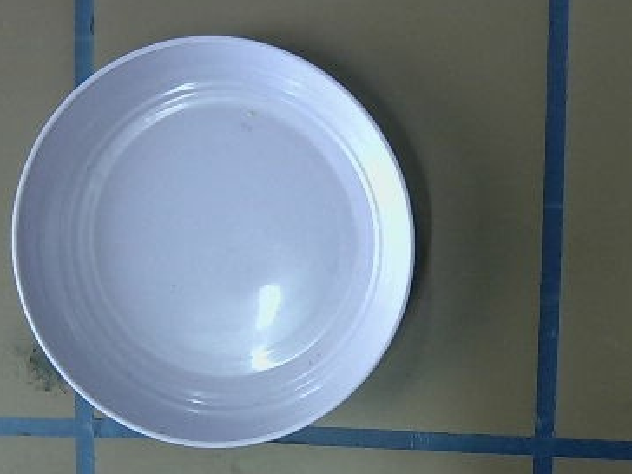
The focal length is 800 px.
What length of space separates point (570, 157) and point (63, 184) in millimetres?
256

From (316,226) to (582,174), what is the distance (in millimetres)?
136

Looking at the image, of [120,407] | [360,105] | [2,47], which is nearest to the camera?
[360,105]

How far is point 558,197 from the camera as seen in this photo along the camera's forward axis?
1.292ft

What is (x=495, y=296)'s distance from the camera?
1.313ft

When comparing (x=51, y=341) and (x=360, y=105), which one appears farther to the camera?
(x=51, y=341)

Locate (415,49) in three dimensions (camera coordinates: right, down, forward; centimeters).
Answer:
(5.0, -9.4, 40.5)

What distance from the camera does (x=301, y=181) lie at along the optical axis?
413mm

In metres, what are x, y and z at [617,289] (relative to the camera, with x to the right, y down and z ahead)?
(0.150, 0.026, 0.390)

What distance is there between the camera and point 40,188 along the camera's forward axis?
418mm

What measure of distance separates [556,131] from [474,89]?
4.6 centimetres

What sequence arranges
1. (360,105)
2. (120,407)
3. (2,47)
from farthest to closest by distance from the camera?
(2,47) > (120,407) > (360,105)

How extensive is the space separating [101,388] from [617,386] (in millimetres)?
261

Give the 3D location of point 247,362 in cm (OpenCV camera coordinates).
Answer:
(-3.5, 6.5, 42.1)

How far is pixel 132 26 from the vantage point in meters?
0.43

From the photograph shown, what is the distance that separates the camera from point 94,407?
0.41 meters

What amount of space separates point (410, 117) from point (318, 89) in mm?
49

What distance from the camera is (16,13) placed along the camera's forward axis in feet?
1.45

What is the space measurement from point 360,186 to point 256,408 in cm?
12.5

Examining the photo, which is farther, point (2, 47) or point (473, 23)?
point (2, 47)

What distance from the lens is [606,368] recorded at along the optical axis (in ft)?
1.28

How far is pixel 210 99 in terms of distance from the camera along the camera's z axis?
16.43 inches
